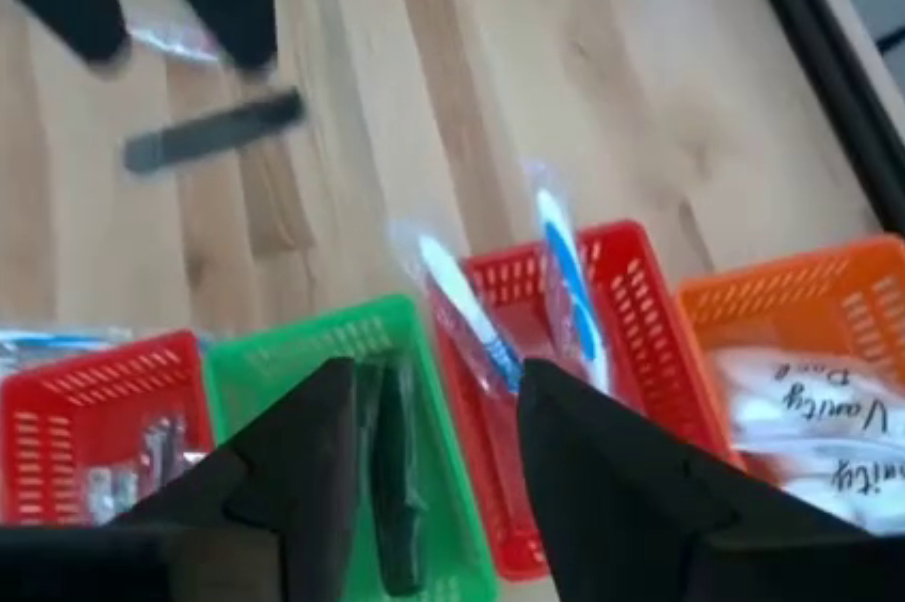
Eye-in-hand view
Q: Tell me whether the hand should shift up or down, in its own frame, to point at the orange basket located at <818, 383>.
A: You'd move down.
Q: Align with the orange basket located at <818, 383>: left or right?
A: From what I can see, right.
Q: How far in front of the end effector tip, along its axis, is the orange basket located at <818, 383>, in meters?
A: About 0.175 meters.
